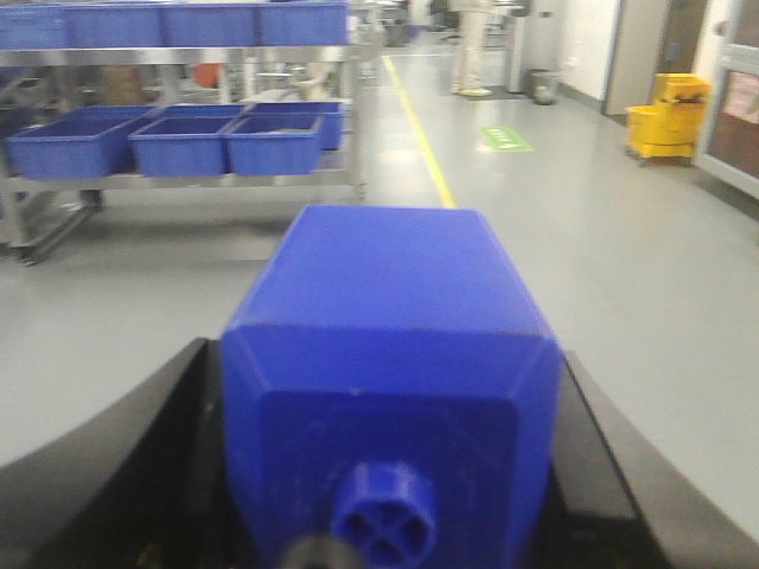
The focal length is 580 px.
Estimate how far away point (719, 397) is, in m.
1.629
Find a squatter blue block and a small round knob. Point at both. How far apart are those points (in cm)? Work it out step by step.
Squatter blue block: at (391, 286), depth ≈ 9.1 cm
Small round knob: at (386, 522), depth ≈ 7.3 cm
Difference across the image ≈ 2.8 cm
Depth difference = 9.1 - 7.3 = 1.8 cm
Straight-line distance = √(difference across the image² + depth difference²) = √(2.8² + 1.8²) = 3.3 cm
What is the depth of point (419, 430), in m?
0.073
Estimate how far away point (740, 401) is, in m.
1.606
